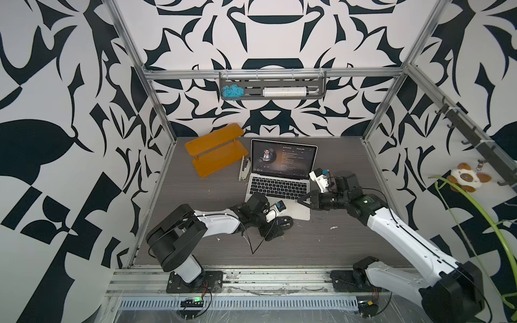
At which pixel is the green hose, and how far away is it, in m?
(443, 179), 0.686 m
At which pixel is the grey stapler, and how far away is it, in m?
(245, 163), 1.076 m
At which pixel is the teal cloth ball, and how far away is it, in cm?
(234, 92), 92.2 cm
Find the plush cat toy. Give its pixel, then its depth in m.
(466, 177), 0.612 m
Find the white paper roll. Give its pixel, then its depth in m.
(296, 92), 0.915 m
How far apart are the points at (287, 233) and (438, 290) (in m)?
0.525
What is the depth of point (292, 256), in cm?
81.4
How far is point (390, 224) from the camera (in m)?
0.505
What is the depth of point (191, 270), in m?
0.592
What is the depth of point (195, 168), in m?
1.073
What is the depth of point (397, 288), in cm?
53.7
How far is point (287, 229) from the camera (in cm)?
85.4
